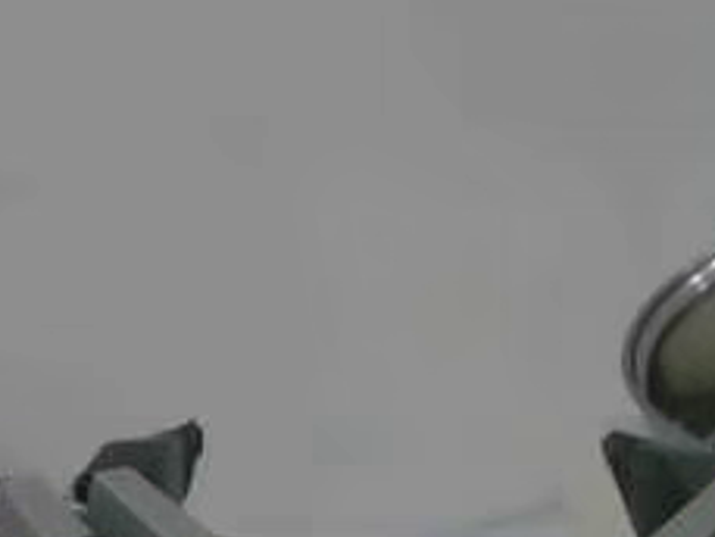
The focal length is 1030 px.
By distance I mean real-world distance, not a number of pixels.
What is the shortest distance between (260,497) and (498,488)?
0.162 metres

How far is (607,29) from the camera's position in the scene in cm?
64.3

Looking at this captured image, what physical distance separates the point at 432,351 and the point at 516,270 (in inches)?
3.05

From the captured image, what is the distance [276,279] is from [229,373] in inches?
2.83

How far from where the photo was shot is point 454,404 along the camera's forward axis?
0.697 m

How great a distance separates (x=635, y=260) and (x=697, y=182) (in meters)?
0.064

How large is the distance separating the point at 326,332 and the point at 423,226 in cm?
9.6

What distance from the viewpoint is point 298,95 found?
0.656 meters

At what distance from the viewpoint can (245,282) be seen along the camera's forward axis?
68.3cm

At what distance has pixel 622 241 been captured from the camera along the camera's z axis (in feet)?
2.206

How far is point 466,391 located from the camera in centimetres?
69.5

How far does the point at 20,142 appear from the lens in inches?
26.27

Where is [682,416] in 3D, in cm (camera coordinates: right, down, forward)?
(13.7, 6.2, 43.9)

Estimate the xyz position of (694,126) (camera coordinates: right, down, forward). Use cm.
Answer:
(21.7, -9.1, 65.5)

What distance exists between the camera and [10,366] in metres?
0.701

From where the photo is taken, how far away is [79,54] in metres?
0.654

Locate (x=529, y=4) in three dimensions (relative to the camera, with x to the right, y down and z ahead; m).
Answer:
(0.108, -0.166, 0.640)

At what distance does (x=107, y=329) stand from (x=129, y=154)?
11.9 centimetres
